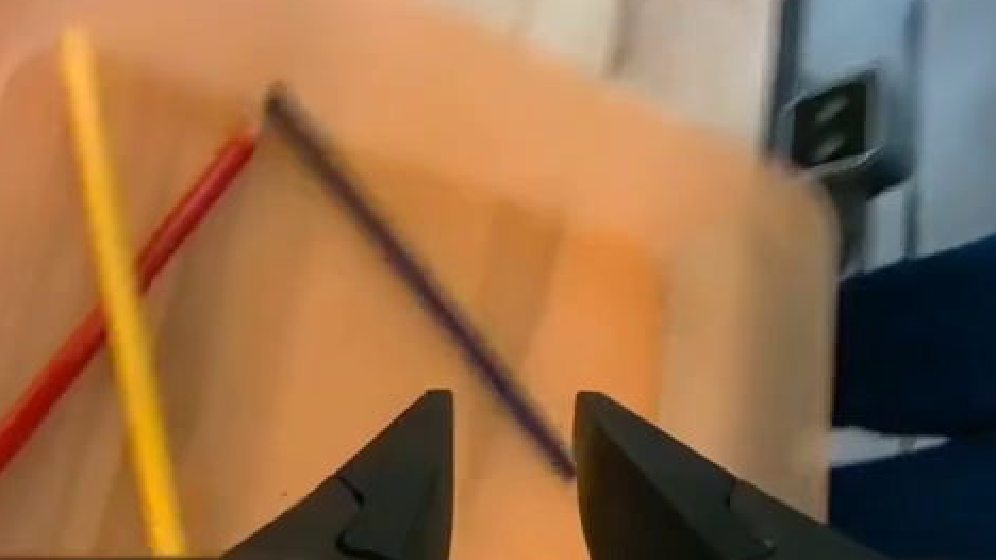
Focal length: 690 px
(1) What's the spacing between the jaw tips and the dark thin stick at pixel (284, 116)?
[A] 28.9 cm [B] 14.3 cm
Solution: [B] 14.3 cm
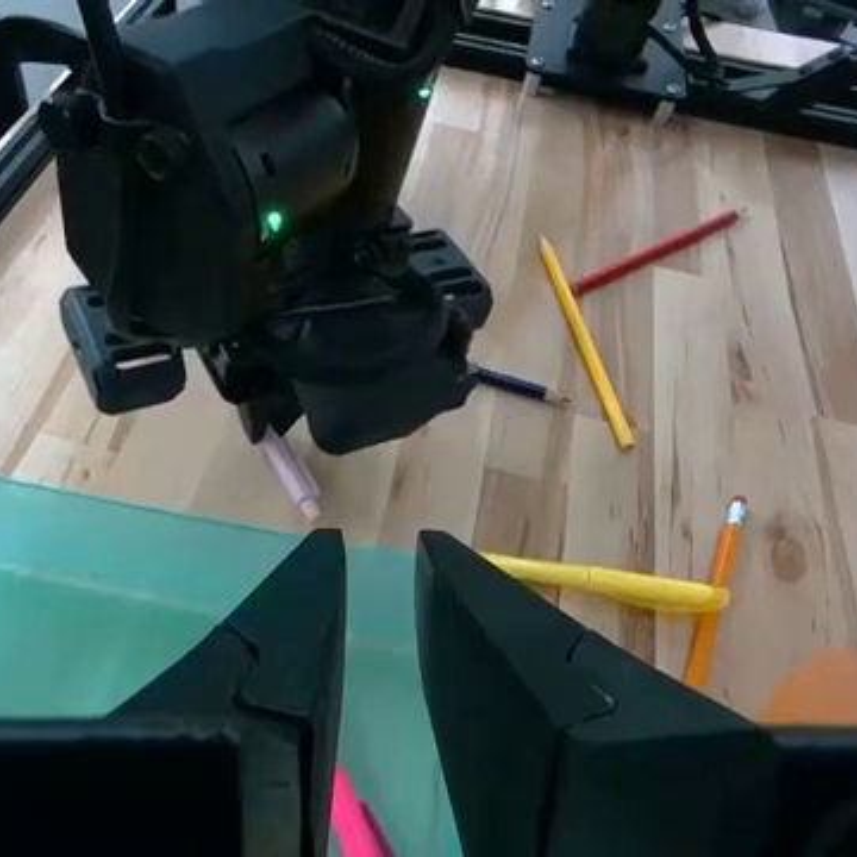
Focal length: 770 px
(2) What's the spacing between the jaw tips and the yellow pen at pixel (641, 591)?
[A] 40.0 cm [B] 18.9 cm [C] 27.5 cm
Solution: [C] 27.5 cm
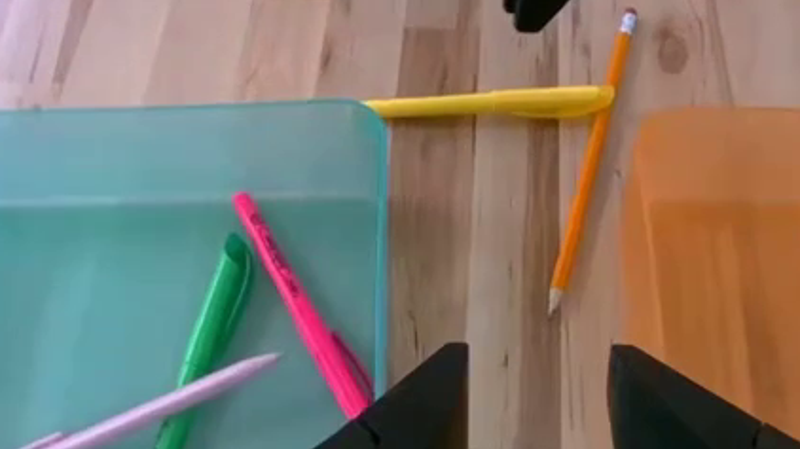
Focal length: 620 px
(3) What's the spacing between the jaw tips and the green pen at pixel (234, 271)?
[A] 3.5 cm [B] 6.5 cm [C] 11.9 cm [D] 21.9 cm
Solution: [D] 21.9 cm
